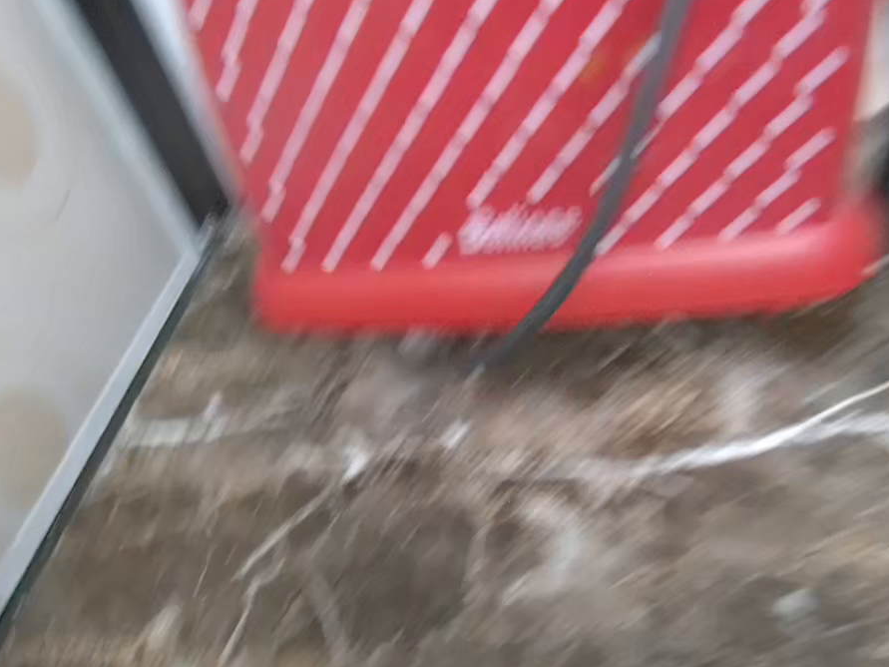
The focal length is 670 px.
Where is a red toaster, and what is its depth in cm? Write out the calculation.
Location: (527, 77)
Opposite edges: (200, 86), (864, 86)
Span in pixels = 864 - 200 = 664 px
Actual span ~ 23.9 cm
Distance from the camera = focal length * actual span / span in pixels = 670 * 23.9 / 664 = 24.1 cm
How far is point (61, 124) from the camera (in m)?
0.39
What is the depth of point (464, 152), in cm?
25.3
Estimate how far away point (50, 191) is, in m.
0.38
